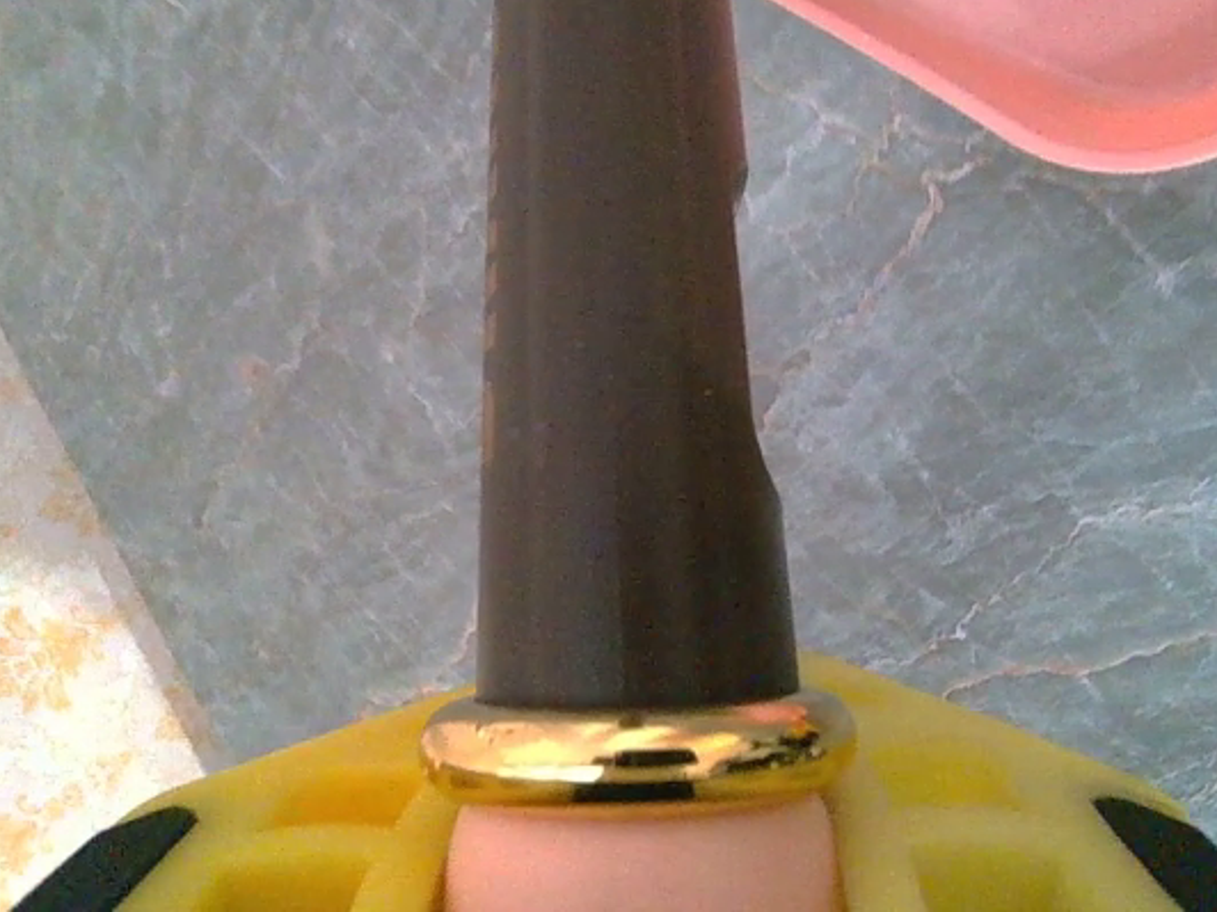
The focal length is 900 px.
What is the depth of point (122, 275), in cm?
38.1
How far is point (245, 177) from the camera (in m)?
0.32
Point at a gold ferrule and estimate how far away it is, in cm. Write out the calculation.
Position in the image: (785, 746)
Edge pixels: (422, 756), (854, 744)
Apparent size = √((854 - 422)² + (756 - 744)²) = 432 px
Actual size ≈ 2.9 cm
Distance from the camera = focal length × actual size / apparent size = 900 × 2.9 / 432 = 6.0 cm
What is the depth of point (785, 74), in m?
0.22
